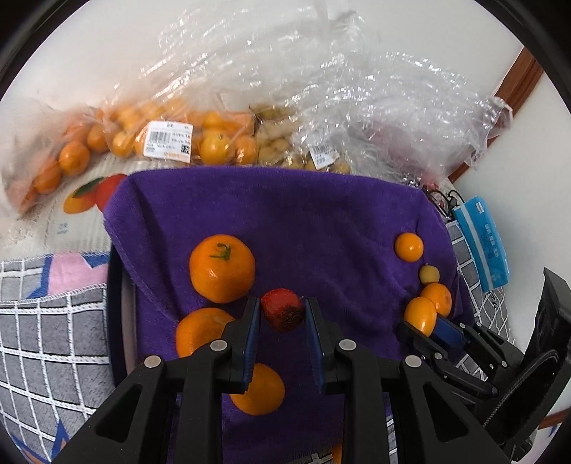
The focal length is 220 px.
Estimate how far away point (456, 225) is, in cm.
27.6
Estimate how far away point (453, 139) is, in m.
0.17
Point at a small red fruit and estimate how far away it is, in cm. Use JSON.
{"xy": [282, 309], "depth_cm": 11.3}
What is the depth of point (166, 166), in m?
0.18
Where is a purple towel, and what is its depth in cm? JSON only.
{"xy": [303, 221], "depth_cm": 19.6}
